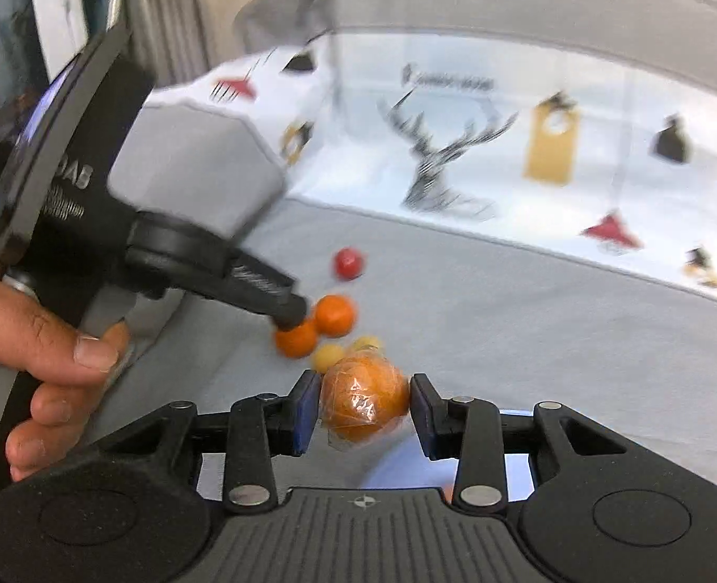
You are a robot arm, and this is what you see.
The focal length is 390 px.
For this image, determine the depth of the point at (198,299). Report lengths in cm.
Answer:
40.4 centimeters
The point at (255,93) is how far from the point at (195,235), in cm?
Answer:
43.6 centimeters
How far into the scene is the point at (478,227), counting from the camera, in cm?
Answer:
46.3 centimeters
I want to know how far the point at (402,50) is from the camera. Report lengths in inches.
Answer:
19.1 inches
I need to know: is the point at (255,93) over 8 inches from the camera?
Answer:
Yep
